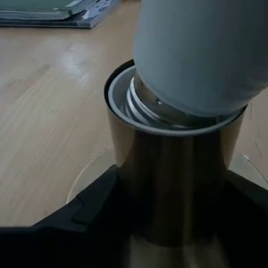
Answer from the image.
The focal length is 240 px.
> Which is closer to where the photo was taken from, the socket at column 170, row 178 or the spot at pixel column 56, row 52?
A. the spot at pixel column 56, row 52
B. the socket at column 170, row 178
B
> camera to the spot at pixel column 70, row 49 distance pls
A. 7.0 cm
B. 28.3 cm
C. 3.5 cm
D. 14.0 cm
B
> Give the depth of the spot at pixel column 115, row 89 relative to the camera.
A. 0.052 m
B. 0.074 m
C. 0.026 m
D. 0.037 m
B
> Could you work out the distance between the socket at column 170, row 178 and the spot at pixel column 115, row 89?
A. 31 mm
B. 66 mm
A
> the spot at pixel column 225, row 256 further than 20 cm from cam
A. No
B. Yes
A
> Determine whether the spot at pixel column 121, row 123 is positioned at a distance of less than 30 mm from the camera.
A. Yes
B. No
B
